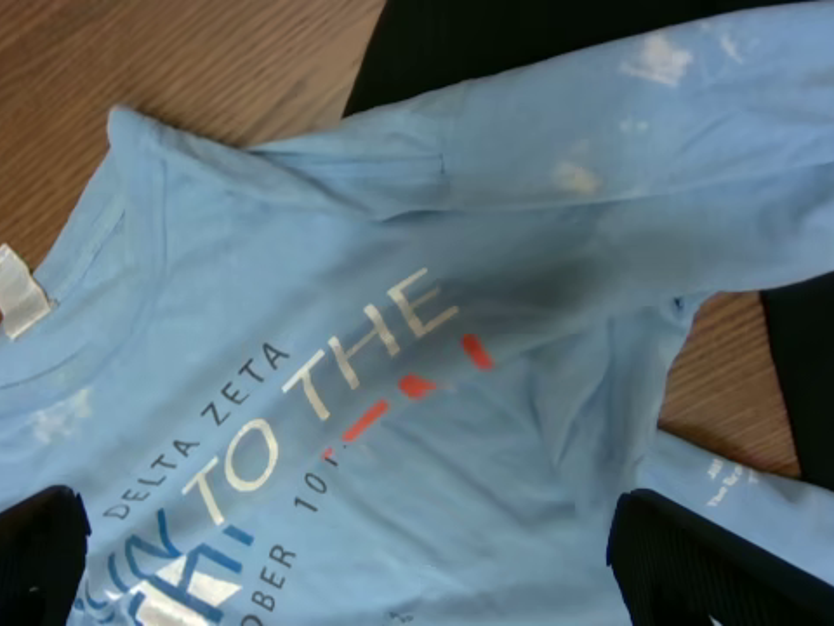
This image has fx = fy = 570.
**Question:** From the camera's view, to sweep the small white rectangular label at pixel column 18, row 294 away from the gripper, do you sweep to the left?
**Answer:** yes

**Question:** Should the gripper head right in the camera's view if it wants to get sideways closer to the small white rectangular label at pixel column 18, row 294?
**Answer:** no

